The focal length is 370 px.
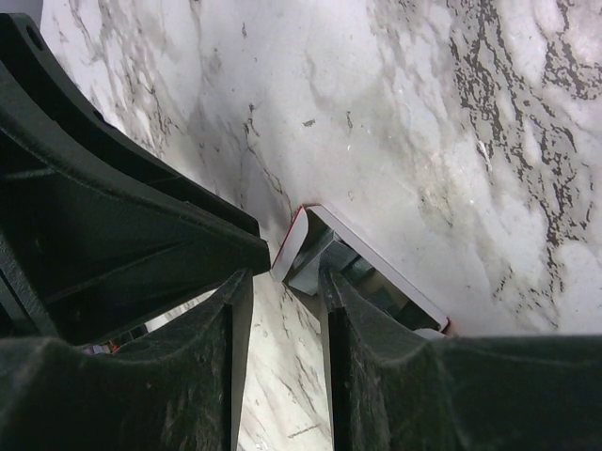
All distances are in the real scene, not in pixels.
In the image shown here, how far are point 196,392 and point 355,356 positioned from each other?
0.028 meters

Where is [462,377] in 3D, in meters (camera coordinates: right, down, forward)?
(0.014, 0.013, 0.032)

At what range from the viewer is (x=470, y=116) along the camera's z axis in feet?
0.361

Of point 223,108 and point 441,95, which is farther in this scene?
point 223,108

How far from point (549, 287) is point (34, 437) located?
0.391 feet

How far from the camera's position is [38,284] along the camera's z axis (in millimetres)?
111

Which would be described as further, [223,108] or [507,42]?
[223,108]

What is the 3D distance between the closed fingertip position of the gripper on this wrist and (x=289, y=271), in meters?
0.027

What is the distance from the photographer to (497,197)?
0.359ft

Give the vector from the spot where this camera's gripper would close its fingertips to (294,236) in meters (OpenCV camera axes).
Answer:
(0.003, -0.014, 0.020)

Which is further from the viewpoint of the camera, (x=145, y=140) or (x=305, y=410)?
(x=145, y=140)

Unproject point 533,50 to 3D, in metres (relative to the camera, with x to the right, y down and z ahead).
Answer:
(0.061, -0.047, 0.096)

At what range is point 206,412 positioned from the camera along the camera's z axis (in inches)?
2.83

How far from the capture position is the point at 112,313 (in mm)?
133

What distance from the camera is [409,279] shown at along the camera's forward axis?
13.5 cm

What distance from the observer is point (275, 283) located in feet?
0.609

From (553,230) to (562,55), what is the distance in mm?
45

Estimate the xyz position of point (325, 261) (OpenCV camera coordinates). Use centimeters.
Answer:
(1.0, 1.5, 15.9)

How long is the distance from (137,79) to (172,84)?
4.3 centimetres

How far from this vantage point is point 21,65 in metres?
0.119

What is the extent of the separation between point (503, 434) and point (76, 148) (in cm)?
12.1

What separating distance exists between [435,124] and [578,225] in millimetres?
49

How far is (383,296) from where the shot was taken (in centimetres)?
14.2

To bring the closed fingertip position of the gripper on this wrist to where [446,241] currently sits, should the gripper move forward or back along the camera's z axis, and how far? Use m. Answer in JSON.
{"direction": "back", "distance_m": 0.027}

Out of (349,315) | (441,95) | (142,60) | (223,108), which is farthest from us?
(142,60)

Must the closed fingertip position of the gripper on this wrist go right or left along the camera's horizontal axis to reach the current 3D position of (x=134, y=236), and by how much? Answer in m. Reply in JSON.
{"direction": "left", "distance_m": 0.050}

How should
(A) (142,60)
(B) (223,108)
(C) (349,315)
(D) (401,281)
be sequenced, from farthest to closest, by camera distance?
1. (A) (142,60)
2. (B) (223,108)
3. (D) (401,281)
4. (C) (349,315)
